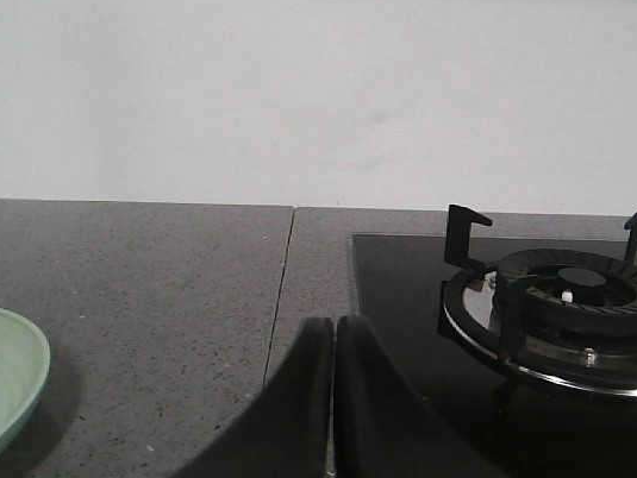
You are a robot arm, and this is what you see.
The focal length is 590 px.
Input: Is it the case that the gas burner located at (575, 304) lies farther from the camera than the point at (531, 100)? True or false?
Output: false
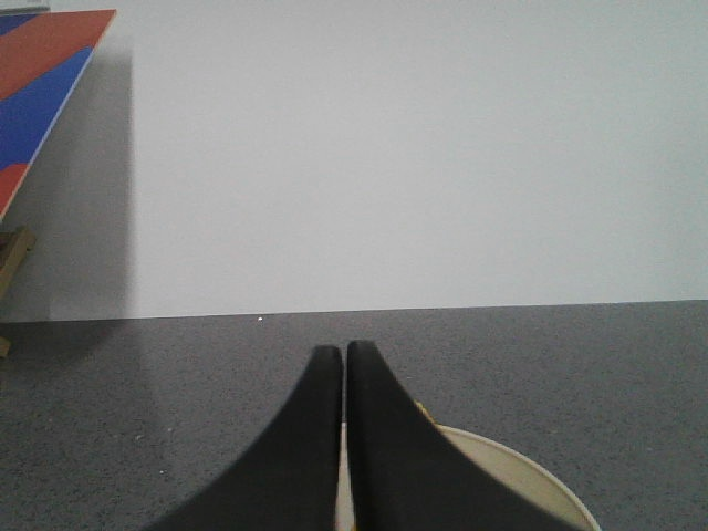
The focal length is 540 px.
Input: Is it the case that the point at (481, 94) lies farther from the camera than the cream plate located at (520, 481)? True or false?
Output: true
